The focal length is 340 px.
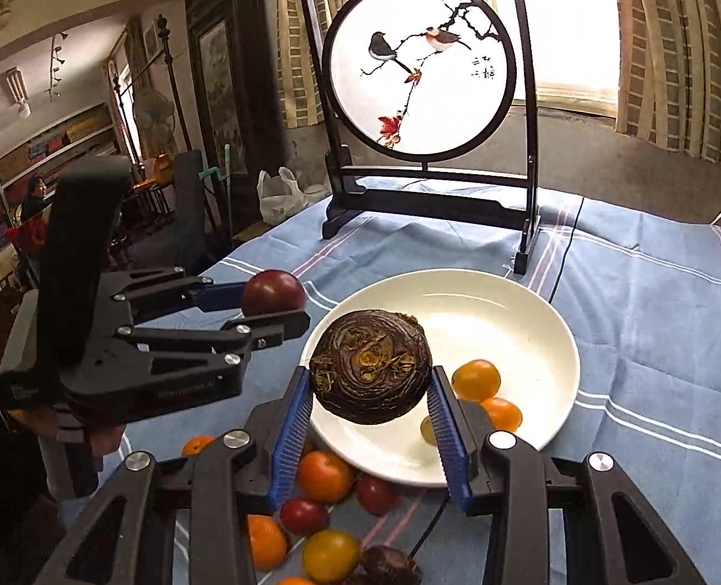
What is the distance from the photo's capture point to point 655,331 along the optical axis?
280 millimetres

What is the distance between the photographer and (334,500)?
0.217 metres

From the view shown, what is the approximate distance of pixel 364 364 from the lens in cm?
11.3

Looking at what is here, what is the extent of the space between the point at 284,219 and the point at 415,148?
0.983m

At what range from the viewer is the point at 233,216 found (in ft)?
6.150

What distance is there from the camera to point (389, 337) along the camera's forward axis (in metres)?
0.118

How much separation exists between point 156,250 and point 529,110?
2.001 metres

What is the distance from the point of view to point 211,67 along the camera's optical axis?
143.1 centimetres

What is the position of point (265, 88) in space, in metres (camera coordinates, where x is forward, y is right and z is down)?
(1.404, -0.469, -0.989)

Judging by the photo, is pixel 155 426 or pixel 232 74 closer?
pixel 155 426

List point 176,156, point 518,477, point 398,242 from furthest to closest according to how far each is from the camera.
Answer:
1. point 176,156
2. point 398,242
3. point 518,477

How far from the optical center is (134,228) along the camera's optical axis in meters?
3.438

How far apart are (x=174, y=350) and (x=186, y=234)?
2021 millimetres

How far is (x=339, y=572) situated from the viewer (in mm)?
162

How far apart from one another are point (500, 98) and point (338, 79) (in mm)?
256

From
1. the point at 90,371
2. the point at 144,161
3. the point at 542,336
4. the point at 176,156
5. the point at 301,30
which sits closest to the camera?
the point at 90,371

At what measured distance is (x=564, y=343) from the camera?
0.273 metres

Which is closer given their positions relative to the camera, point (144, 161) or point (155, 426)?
point (155, 426)

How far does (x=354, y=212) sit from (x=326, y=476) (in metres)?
0.521

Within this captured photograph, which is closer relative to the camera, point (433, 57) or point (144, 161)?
point (433, 57)

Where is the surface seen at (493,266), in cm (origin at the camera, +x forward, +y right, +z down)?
(45.0, 18.5, -3.6)

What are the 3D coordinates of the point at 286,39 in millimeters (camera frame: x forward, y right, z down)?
(1008, -289, -954)

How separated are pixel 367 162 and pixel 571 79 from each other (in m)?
0.902
